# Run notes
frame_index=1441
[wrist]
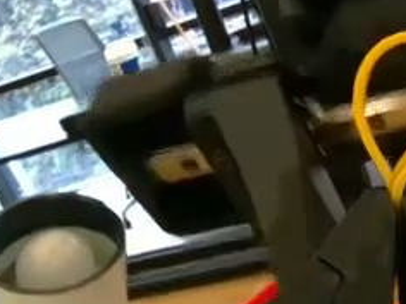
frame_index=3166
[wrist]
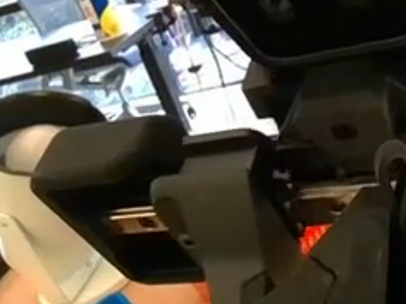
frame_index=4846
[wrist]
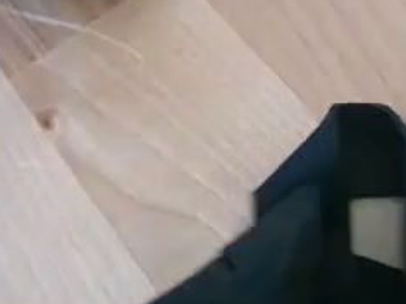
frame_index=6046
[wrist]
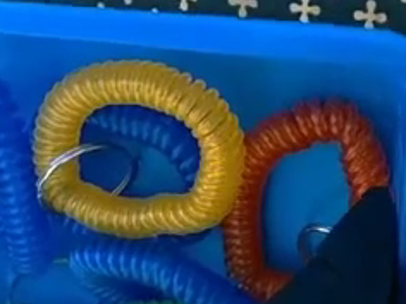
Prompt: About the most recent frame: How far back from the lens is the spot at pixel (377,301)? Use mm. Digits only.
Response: 61

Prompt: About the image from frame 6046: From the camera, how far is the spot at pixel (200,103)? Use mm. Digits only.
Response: 139

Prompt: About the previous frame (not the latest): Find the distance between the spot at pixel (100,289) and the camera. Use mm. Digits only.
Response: 110

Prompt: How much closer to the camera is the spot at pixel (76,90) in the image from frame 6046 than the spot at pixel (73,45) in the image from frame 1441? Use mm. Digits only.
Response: 3015

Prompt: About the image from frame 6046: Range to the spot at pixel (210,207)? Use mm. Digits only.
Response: 145

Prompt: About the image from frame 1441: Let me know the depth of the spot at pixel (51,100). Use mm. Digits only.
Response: 3814

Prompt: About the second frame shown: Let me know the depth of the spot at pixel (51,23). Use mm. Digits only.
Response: 3060

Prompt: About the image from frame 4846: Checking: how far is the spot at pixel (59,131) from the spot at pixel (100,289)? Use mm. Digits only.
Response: 33

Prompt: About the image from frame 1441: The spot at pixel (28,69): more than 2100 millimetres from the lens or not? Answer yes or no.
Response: yes

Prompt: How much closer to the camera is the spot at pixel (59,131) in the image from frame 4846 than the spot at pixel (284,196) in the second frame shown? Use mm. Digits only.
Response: 27

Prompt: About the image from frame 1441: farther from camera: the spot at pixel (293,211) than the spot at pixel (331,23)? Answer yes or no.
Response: no

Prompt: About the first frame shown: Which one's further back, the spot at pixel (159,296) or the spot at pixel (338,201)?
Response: spot at pixel (159,296)

